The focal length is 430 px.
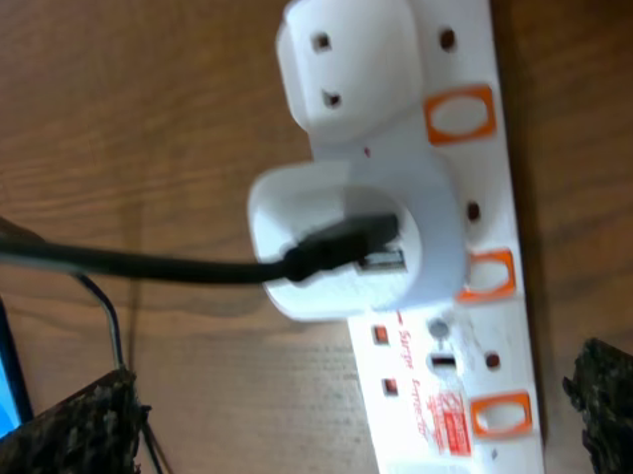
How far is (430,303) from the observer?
0.123m

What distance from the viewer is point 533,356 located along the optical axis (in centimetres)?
16.4

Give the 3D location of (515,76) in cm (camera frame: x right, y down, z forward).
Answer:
(6.8, -5.5, 14.3)

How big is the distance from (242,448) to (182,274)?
0.660 ft

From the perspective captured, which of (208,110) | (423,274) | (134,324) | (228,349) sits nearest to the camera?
(423,274)

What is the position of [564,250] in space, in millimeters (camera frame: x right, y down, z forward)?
(89, 5, 150)

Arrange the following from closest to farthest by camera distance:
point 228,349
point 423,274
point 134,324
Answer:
point 423,274 < point 228,349 < point 134,324

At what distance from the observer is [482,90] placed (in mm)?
130

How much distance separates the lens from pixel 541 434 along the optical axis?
166 millimetres

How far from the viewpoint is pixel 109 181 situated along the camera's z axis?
0.234 m

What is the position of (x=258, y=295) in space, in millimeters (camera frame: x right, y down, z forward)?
(-28, 28, 211)

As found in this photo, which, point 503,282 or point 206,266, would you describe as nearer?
point 206,266

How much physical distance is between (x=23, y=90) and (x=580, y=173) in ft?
0.910

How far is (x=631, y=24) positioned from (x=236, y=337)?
0.676ft

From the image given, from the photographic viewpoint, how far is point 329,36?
0.138 metres

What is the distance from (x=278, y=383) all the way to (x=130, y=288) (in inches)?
3.95

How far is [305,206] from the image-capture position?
122 mm

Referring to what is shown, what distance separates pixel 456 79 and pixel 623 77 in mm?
54

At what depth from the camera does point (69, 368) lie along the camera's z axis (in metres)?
0.293

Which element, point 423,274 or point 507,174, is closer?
point 423,274

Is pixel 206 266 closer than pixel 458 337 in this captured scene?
Yes

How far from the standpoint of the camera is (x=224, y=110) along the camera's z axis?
194 mm

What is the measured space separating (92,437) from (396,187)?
8.6 cm
